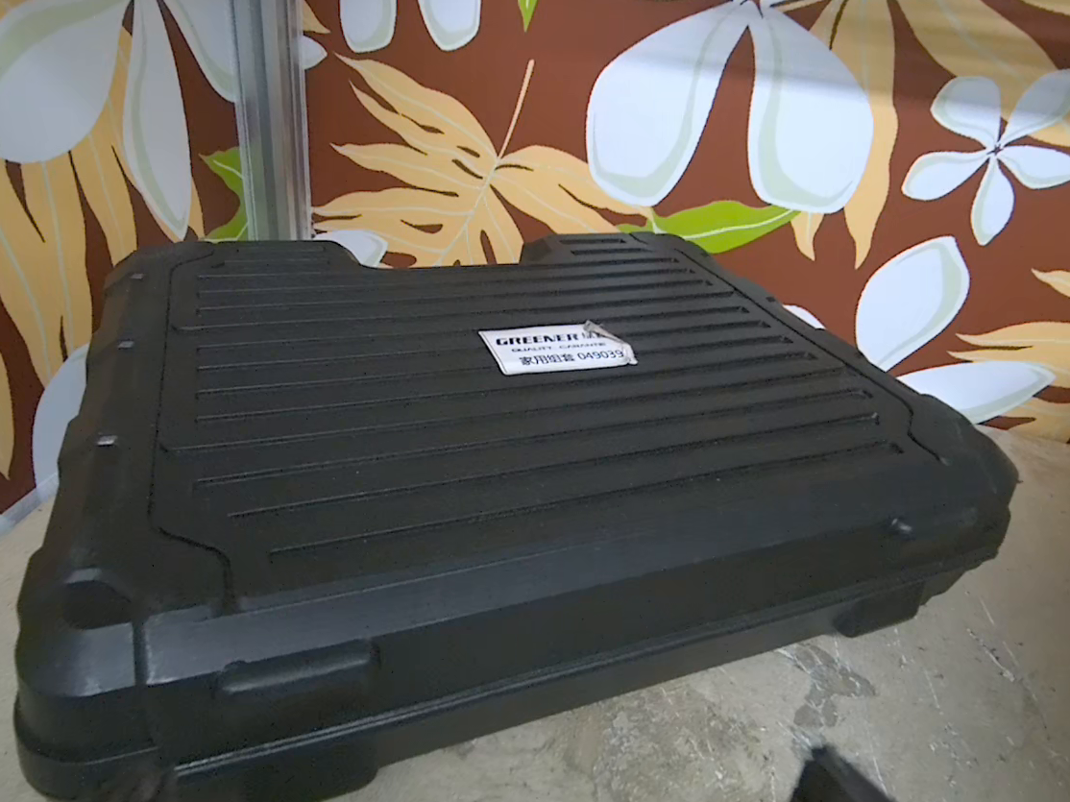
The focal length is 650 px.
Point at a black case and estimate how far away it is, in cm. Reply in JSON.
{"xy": [376, 551], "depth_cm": 18.7}
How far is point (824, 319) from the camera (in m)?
0.48
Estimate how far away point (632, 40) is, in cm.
42.1
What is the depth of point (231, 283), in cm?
31.8
